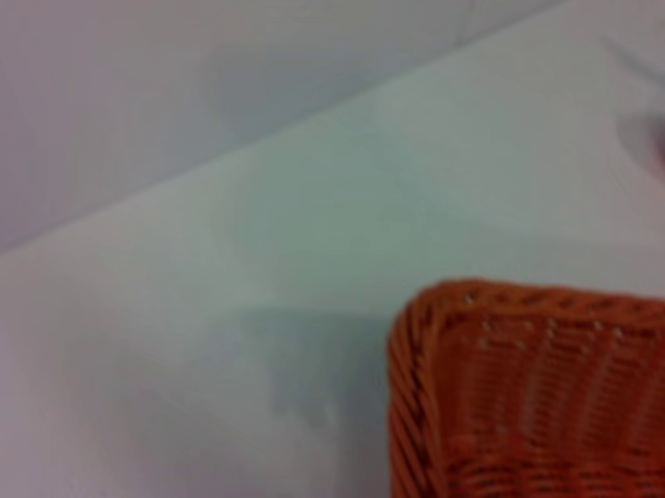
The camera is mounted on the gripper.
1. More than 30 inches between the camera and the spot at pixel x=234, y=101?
No
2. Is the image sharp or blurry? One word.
Blurry
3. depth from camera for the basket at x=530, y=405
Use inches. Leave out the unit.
11.4
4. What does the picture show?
It shows the corner of an orange-red woven basket on a plain whitish surface, with soft shadows and a thin diagonal line across the surface.
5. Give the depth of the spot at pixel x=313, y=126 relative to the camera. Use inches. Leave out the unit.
16.7
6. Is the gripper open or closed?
The gripper isn't visible in this photo, so I can't tell.
